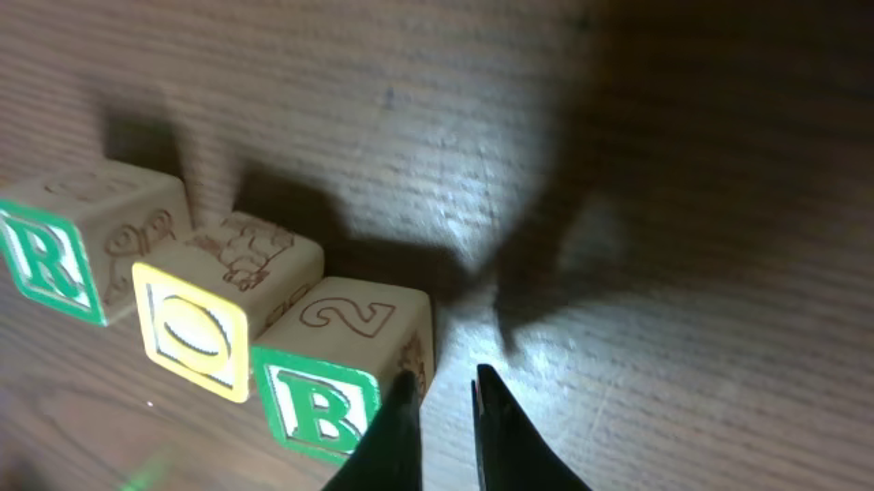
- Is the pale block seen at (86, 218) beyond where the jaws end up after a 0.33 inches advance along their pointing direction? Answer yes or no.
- Yes.
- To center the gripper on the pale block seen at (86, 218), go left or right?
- Left.
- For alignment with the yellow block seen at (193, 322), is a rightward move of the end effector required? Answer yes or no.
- No.
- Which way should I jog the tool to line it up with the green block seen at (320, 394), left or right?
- Left.
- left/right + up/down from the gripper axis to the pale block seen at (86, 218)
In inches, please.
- 3.0 inches left, 1.4 inches up.
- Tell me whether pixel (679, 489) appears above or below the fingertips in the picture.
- Below.
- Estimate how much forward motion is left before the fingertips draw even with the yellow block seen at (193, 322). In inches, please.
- 0.3 inches.
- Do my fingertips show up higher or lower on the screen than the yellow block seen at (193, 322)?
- Lower.
